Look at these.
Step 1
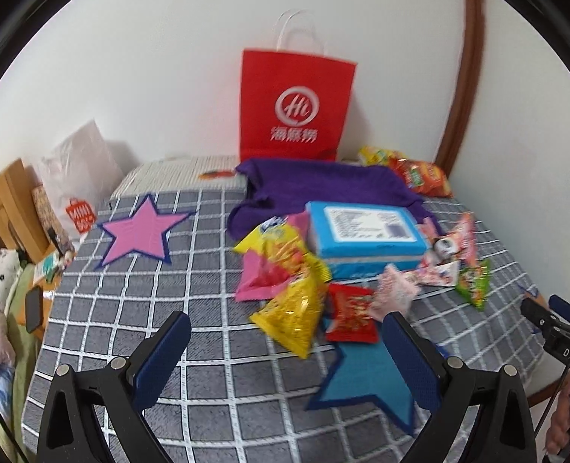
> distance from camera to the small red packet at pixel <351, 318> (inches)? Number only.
8.4
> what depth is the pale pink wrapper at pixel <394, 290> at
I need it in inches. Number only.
9.2
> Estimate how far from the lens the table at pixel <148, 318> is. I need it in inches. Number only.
8.0
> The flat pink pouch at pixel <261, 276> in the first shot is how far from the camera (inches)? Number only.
9.4
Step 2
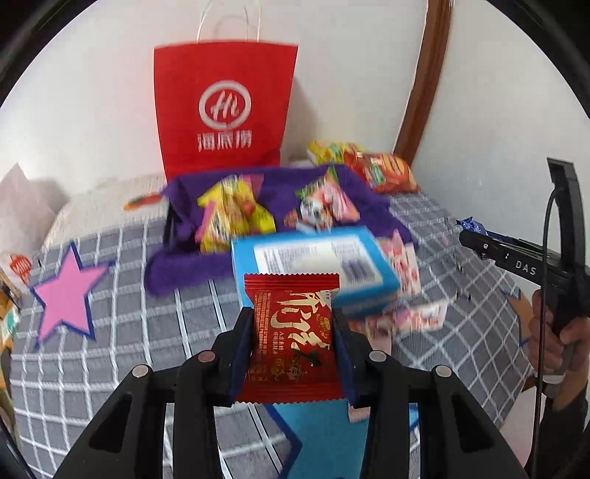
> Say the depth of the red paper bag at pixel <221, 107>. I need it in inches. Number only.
11.5
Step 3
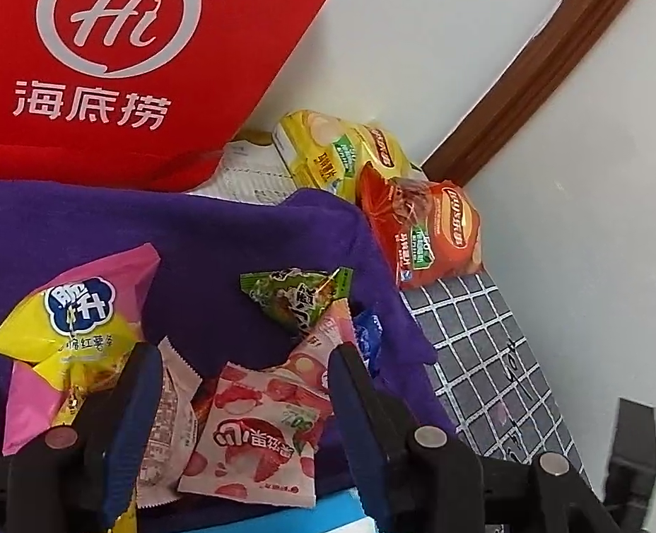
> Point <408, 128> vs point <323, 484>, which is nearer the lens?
point <323, 484>
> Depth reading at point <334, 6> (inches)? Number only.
14.2
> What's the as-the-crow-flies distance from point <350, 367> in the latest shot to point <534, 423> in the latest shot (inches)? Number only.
17.0
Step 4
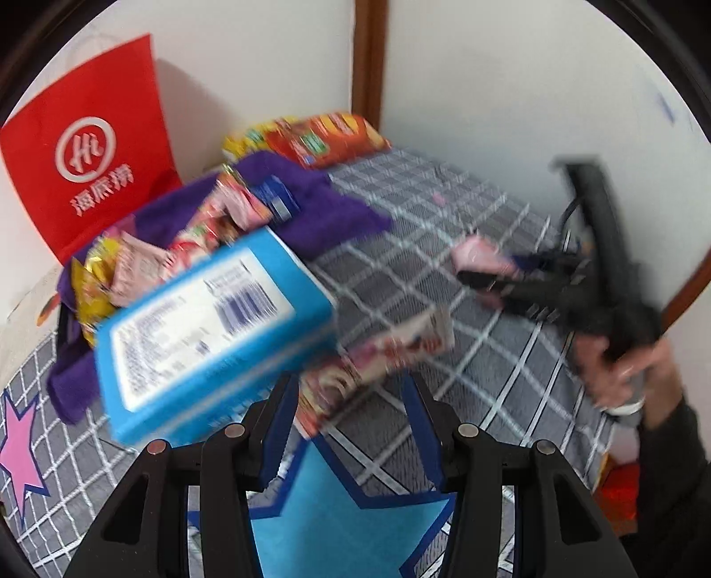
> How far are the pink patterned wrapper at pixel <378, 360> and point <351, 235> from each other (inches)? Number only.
5.5
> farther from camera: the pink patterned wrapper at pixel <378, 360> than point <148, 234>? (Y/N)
N.
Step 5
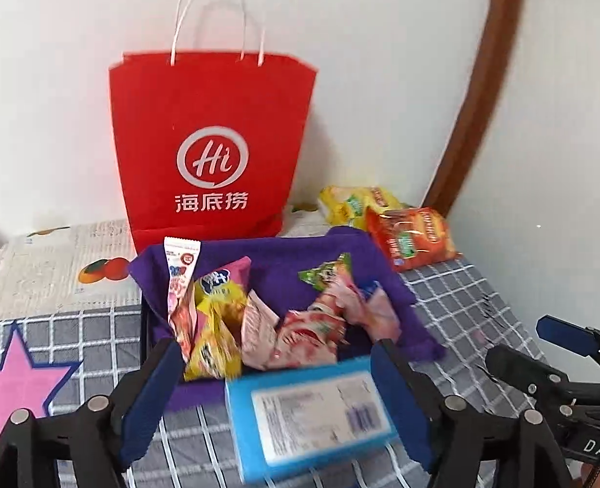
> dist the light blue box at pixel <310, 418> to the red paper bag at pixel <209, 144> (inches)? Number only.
11.7
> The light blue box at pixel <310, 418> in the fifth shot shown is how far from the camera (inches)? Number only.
8.5
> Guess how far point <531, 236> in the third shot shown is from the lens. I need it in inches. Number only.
25.1
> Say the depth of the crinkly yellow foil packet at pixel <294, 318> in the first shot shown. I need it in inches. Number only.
7.7
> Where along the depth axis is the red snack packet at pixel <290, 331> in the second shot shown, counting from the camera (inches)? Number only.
3.9
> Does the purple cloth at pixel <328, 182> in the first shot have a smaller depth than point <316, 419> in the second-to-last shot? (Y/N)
N.
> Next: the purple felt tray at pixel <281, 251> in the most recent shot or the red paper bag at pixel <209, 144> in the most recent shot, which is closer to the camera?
red paper bag
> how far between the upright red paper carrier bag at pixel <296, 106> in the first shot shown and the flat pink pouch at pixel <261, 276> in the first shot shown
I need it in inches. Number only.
13.9
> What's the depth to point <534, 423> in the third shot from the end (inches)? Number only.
17.0
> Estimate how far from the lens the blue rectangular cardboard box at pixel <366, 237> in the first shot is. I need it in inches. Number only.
10.1
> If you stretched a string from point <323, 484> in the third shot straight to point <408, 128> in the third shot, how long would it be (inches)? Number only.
20.3
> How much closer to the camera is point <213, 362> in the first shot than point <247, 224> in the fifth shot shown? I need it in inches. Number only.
9.6
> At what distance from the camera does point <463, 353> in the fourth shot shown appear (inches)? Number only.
7.3
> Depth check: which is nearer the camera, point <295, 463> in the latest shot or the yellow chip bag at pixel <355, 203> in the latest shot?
point <295, 463> in the latest shot
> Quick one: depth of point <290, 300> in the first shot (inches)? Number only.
8.0
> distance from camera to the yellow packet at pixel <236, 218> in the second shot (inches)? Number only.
8.7
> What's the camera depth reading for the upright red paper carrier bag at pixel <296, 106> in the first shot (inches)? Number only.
16.5
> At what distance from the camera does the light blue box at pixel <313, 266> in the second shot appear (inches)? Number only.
8.0
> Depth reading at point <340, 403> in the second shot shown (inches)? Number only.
6.5
